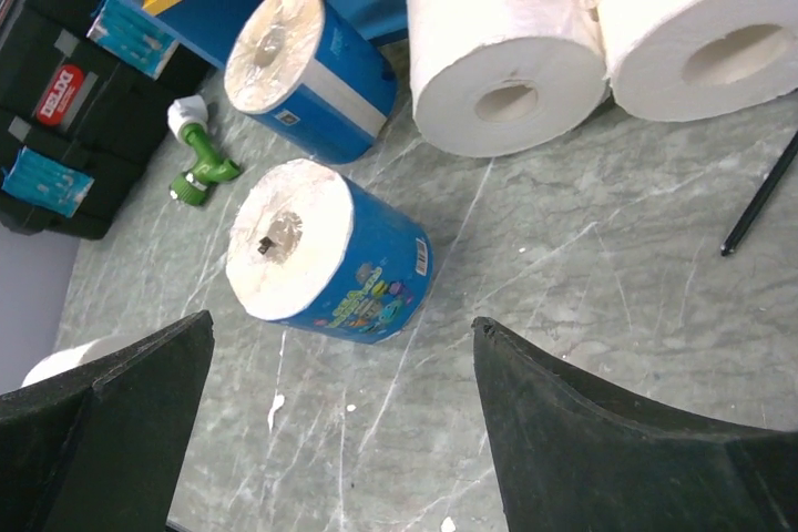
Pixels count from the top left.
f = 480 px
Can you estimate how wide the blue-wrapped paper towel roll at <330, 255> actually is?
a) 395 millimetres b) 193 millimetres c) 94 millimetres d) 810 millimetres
c) 94 millimetres
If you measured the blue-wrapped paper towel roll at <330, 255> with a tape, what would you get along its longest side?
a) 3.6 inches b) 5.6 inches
b) 5.6 inches
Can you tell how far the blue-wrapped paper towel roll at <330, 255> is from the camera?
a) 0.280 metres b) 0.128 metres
a) 0.280 metres
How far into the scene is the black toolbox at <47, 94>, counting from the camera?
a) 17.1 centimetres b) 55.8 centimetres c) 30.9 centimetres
b) 55.8 centimetres
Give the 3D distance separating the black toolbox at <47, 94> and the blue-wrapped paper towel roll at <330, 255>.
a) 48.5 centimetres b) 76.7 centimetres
a) 48.5 centimetres
